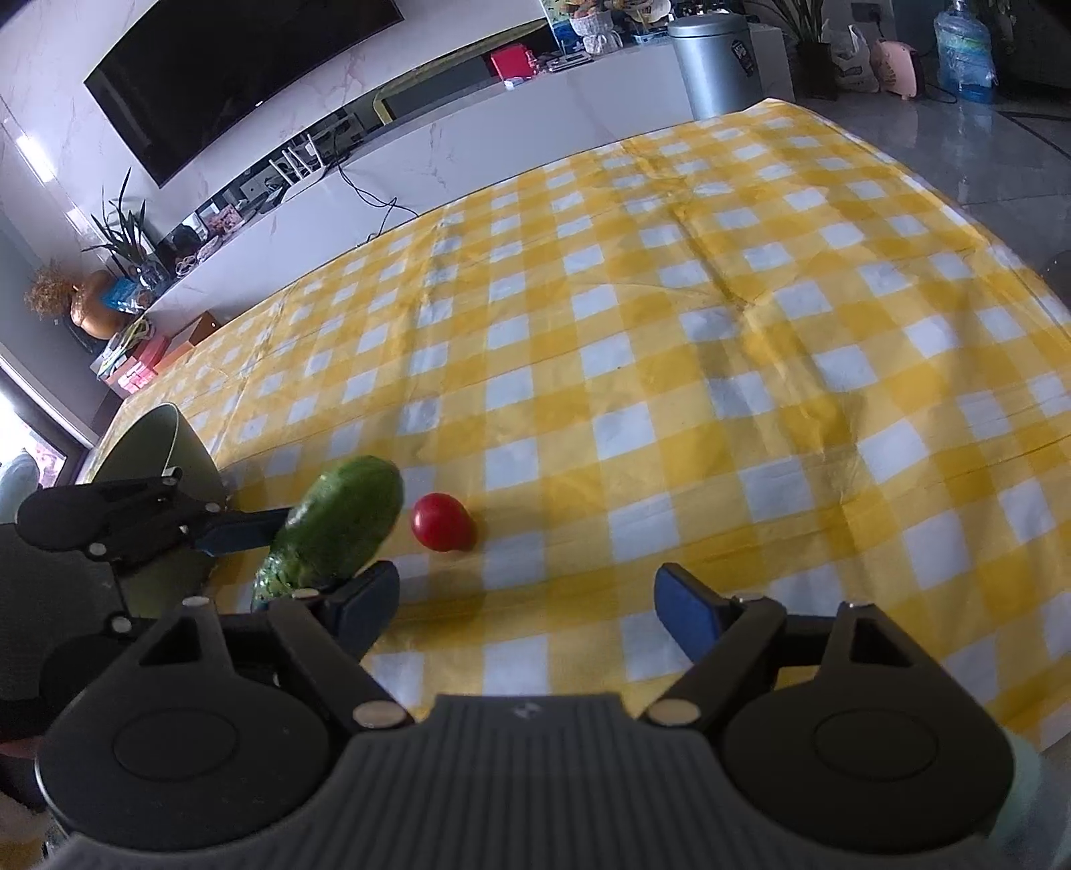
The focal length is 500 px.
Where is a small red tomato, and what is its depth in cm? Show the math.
Pixel: (444, 527)
Edge pixels: (411, 522), (474, 522)
Size in pixels = 474 − 411 = 63 px
Physical size ≈ 3.1 cm
Depth = focal length × physical size / size in pixels = 500 × 3.1 / 63 = 24.6 cm
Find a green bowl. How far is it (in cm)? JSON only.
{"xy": [161, 439], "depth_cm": 36.2}
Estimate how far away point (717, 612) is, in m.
0.10
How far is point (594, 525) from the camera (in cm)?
22.5
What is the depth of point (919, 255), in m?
0.23
